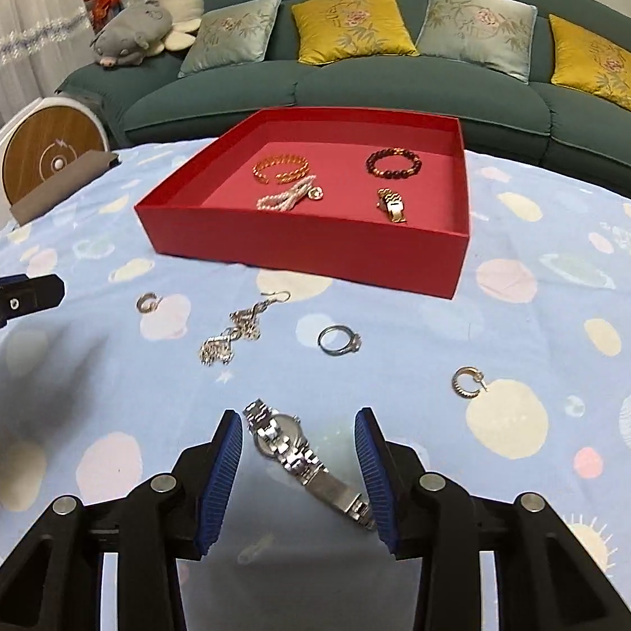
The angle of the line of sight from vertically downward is 41°.
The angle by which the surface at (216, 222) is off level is 89°.
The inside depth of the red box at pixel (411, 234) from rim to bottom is 48 mm.
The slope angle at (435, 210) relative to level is 0°.
